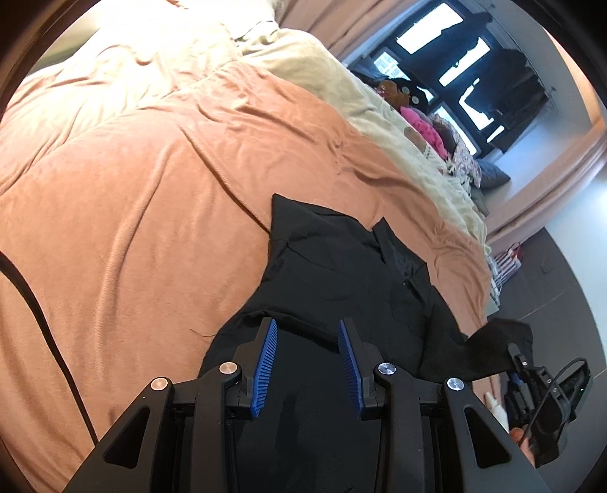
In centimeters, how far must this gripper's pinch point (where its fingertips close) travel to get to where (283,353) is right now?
8.1

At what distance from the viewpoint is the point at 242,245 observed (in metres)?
0.24

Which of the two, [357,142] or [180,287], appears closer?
[180,287]

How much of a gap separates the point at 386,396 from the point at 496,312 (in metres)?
1.86

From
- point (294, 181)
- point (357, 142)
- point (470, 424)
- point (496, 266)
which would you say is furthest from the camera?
point (496, 266)

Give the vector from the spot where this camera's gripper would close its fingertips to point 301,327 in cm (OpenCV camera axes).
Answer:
(-0.3, 2.6, 7.8)

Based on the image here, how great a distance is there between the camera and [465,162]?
1.19m

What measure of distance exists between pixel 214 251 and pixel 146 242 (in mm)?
70

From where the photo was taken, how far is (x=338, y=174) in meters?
0.49

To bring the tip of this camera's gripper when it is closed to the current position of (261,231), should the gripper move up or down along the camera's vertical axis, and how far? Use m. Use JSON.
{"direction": "up", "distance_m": 0.070}

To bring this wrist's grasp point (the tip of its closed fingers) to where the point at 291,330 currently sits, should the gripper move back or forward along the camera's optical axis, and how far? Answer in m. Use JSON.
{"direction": "forward", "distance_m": 0.077}

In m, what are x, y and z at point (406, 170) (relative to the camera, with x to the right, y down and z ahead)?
(0.351, -0.317, 0.708)

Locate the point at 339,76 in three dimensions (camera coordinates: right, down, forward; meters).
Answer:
(0.124, -0.660, 0.626)

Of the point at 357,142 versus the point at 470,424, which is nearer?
the point at 470,424

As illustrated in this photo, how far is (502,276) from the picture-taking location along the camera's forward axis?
1.25 meters

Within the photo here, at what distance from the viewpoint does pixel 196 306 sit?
180 millimetres

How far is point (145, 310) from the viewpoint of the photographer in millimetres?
149

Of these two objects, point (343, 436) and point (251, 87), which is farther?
point (251, 87)

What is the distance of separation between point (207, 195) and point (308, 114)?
1.382 feet

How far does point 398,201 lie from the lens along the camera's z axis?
0.59 metres

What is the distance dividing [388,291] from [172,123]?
0.42 m

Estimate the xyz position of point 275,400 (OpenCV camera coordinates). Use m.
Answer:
(-0.024, 0.113, 0.165)

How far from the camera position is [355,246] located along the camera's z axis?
0.32 m

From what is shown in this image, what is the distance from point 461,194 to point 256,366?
1.66m

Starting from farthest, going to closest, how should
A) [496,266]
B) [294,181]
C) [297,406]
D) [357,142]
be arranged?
[496,266] > [357,142] > [294,181] > [297,406]

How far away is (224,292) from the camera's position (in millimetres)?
203

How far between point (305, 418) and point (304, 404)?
13mm
